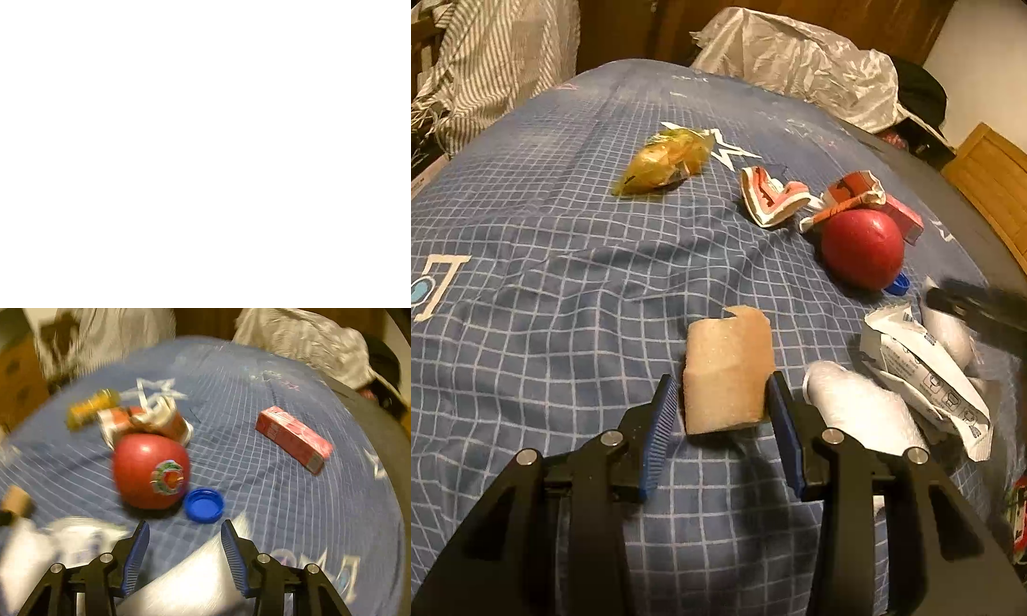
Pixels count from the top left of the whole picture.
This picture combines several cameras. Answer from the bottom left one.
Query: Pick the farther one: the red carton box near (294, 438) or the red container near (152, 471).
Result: the red carton box
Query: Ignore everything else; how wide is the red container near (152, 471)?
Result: approximately 78 mm
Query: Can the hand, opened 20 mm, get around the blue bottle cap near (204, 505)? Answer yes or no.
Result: no
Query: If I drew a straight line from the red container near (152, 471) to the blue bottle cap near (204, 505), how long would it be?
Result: approximately 70 mm
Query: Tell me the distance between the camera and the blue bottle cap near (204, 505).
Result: approximately 188 mm
